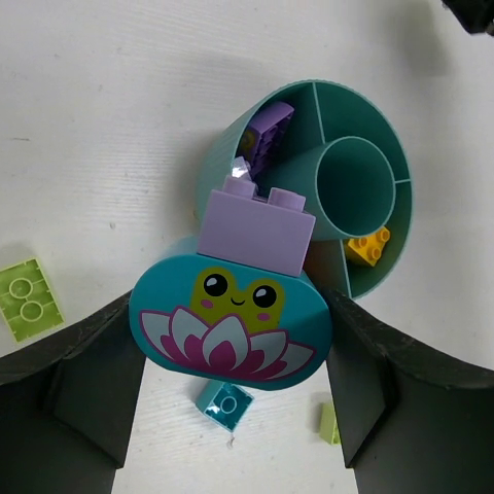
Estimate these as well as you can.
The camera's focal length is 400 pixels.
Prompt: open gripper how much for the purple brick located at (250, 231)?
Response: 0.8 inches.

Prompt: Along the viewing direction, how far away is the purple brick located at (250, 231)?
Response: 4.6 inches.

